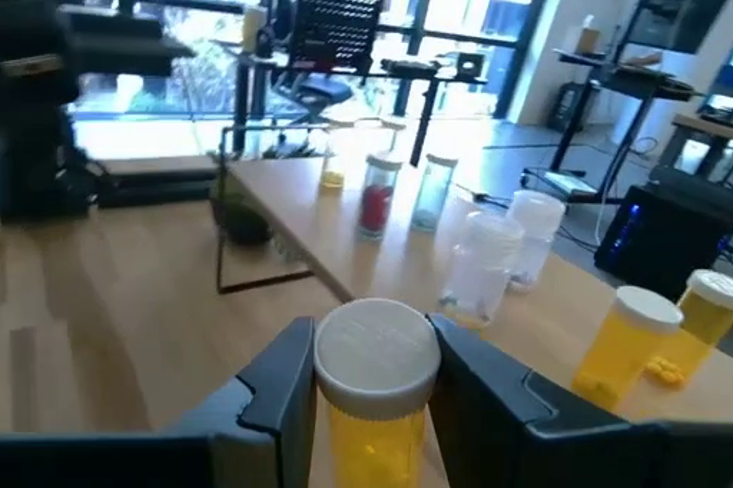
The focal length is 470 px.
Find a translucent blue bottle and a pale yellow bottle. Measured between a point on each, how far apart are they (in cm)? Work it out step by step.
Translucent blue bottle: pixel (441, 163), depth ≈ 33.8 cm
Pale yellow bottle: pixel (378, 349), depth ≈ 9.0 cm
Offset across the image ≈ 11.2 cm
Depth offset = 33.8 - 9.0 = 24.8 cm
Total distance = √(offset across the image² + depth offset²) = √(11.2² + 24.8²) = 27.2 cm
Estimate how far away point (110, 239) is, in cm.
55.5
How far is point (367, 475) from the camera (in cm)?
10.0
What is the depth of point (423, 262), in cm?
32.5
